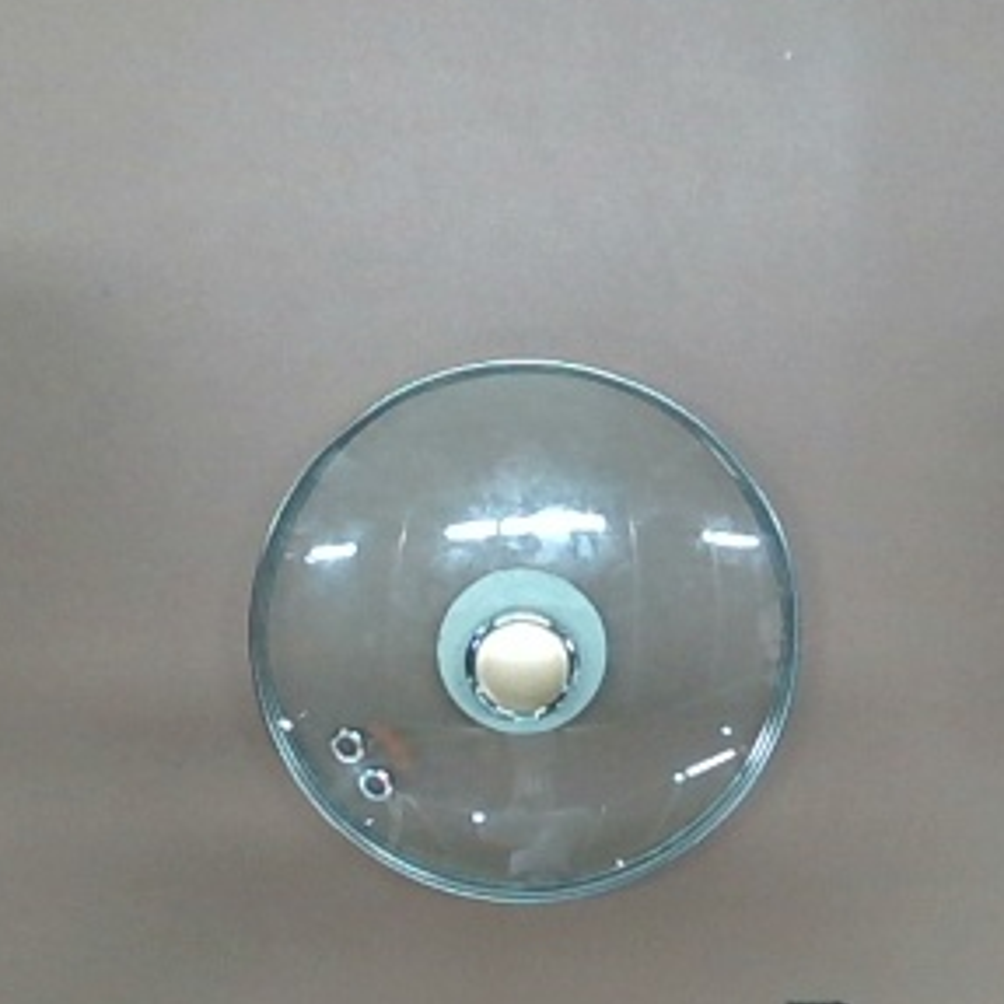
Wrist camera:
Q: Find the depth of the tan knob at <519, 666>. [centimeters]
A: Approx. 54 centimeters
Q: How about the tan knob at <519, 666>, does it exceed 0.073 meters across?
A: No
